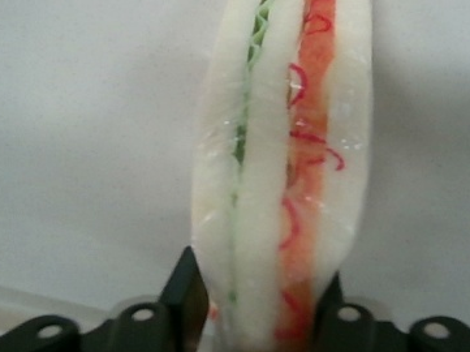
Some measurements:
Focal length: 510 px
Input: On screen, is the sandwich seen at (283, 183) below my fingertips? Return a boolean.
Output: false
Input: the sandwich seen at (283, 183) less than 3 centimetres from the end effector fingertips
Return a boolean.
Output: false
